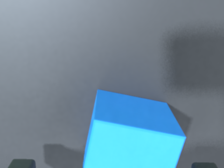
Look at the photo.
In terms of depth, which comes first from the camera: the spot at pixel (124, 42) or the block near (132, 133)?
block near (132, 133)
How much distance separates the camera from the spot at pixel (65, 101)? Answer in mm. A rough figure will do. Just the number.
118
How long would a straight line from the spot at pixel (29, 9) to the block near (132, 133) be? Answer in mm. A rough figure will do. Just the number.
66
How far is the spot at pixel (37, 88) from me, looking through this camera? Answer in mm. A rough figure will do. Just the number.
116
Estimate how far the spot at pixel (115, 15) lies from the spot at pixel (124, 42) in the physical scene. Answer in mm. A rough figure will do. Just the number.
12
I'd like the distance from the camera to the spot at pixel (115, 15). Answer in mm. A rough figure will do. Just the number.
106
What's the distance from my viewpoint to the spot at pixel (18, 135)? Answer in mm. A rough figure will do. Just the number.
123
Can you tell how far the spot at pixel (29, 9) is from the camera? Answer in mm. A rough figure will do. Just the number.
105
